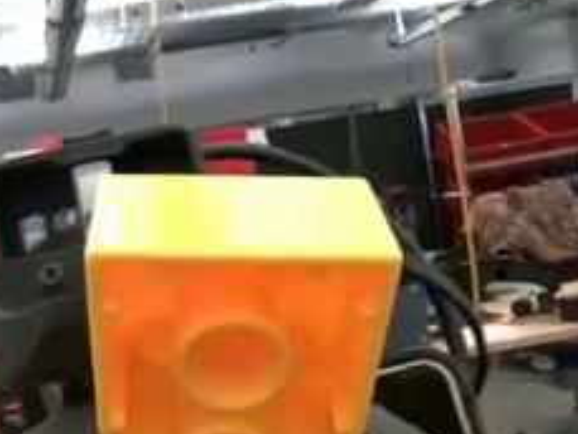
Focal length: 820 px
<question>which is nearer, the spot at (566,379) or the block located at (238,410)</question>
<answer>the block located at (238,410)</answer>
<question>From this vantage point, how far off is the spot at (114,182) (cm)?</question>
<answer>It's about 9.3 cm away.</answer>
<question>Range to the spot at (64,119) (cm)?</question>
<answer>The camera is 501.3 cm from the spot at (64,119).</answer>
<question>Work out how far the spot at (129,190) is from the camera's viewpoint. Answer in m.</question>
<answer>0.092 m from the camera.</answer>
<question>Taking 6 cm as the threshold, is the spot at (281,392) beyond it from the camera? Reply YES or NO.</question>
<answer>YES.</answer>
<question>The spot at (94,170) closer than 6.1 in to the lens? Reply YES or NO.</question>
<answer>NO.</answer>
